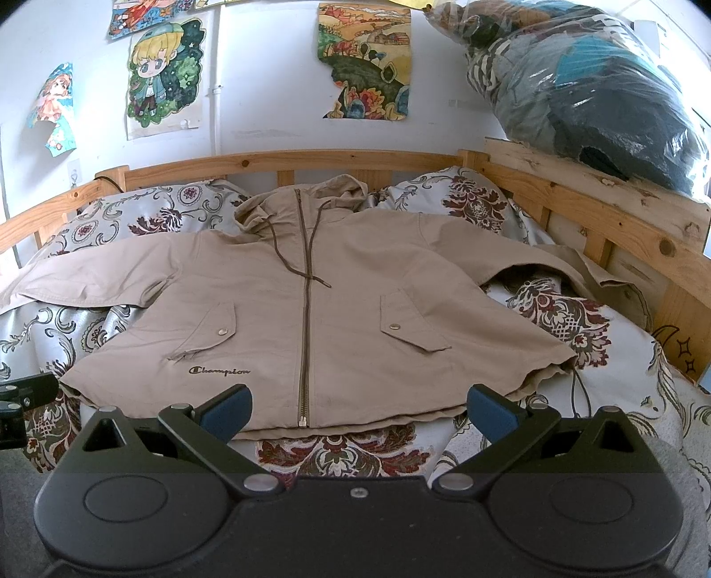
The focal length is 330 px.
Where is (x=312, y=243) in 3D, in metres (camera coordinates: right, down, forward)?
(-0.097, -0.126, 0.656)

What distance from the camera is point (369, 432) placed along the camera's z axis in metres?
0.311

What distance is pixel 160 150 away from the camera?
0.775 metres

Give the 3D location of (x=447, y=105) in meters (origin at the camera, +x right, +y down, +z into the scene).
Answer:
(0.255, -0.591, 0.824)

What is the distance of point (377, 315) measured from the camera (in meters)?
0.498

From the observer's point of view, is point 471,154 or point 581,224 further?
point 471,154

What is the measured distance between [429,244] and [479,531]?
0.585 m

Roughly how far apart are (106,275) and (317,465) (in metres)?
0.522

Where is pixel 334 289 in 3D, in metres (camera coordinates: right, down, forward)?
(-0.044, -0.029, 0.560)

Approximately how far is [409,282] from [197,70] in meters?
0.839

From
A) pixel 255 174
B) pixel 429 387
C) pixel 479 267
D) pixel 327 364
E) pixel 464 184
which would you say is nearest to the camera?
pixel 429 387

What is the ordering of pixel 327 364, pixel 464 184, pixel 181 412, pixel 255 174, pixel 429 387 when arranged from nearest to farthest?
pixel 181 412 → pixel 429 387 → pixel 327 364 → pixel 464 184 → pixel 255 174

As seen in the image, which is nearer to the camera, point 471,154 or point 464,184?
point 464,184

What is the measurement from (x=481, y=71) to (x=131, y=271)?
0.851 m

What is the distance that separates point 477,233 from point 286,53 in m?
0.705

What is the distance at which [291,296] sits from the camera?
542 mm

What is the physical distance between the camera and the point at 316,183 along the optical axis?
849 millimetres

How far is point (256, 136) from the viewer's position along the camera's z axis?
81.2 cm

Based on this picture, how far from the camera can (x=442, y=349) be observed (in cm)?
40.6

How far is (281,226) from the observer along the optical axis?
0.668 metres

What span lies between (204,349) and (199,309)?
0.108 m

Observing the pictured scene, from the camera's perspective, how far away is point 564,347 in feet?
1.069

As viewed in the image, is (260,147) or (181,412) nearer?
(181,412)
